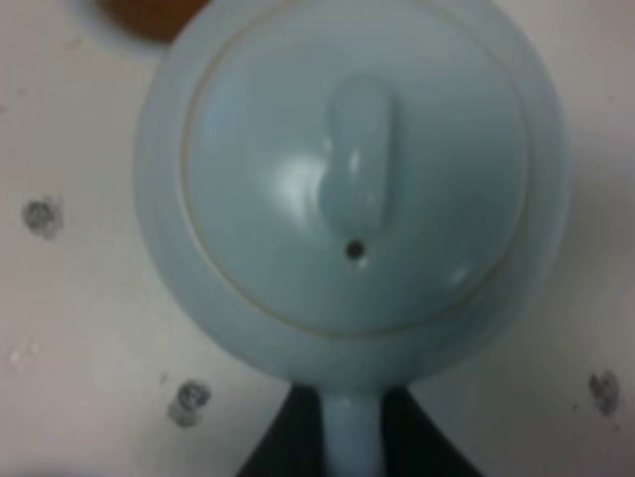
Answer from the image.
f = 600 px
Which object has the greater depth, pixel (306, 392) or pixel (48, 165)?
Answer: pixel (48, 165)
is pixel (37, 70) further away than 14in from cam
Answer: nope
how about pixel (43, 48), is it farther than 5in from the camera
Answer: yep
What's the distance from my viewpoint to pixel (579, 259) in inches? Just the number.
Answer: 7.0
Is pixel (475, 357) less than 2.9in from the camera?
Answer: nope
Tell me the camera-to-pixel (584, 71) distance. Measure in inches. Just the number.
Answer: 7.2
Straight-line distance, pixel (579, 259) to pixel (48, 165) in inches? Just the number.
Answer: 6.2
